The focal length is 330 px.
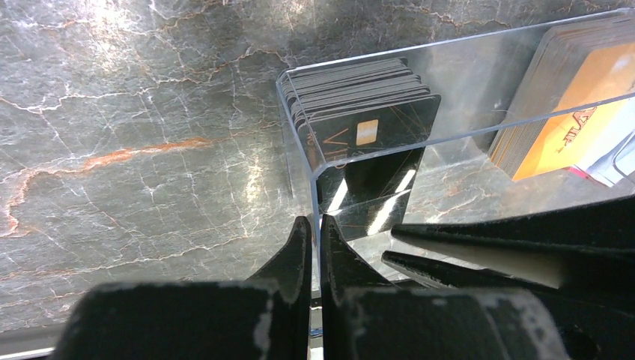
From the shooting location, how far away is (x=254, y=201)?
191 millimetres

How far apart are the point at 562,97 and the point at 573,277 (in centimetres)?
10.1

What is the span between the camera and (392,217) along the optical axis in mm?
177

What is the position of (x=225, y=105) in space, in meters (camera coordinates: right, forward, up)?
(-0.043, 0.142, 0.033)

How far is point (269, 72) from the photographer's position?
0.14 metres

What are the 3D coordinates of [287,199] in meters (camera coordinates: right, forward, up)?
(-0.022, 0.199, -0.011)

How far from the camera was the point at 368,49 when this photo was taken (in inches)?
5.62

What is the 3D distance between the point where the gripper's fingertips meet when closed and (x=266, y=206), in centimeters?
5.9

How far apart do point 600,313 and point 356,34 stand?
0.12 metres

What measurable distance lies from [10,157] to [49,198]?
0.084ft

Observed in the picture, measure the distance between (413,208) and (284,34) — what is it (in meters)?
0.17

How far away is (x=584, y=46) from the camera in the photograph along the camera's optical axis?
0.486 feet

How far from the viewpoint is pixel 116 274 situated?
202mm

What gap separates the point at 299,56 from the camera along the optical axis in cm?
13.6

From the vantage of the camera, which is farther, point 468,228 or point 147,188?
point 147,188

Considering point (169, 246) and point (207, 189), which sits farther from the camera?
point (169, 246)

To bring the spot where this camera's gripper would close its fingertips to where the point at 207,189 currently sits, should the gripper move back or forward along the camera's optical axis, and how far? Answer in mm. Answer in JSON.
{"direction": "forward", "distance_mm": 24}

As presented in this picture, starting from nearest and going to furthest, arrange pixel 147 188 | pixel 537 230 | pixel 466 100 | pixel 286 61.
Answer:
pixel 537 230
pixel 286 61
pixel 147 188
pixel 466 100

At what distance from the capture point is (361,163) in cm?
13.3

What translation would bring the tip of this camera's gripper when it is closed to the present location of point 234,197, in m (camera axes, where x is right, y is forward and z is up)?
(-0.048, 0.035, 0.009)

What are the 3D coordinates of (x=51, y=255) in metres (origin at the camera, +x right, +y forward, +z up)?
(-0.147, 0.174, -0.040)

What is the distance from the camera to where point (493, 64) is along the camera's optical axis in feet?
0.56

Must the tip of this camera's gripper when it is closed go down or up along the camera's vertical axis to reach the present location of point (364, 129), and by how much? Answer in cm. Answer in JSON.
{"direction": "up", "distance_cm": 3.8}

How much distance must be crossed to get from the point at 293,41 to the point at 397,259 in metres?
0.10

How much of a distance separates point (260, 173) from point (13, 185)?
0.350 feet

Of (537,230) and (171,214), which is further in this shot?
(171,214)

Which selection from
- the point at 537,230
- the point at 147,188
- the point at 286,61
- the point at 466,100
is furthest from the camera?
the point at 466,100
